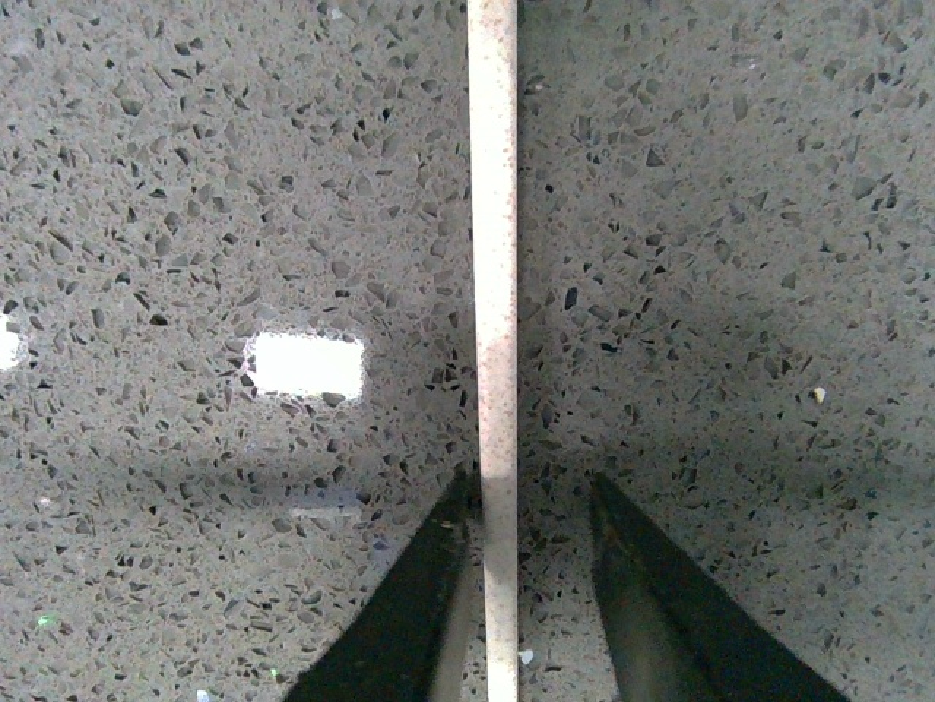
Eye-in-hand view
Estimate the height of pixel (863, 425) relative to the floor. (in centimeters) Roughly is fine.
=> 0
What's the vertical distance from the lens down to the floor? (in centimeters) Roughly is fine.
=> 10
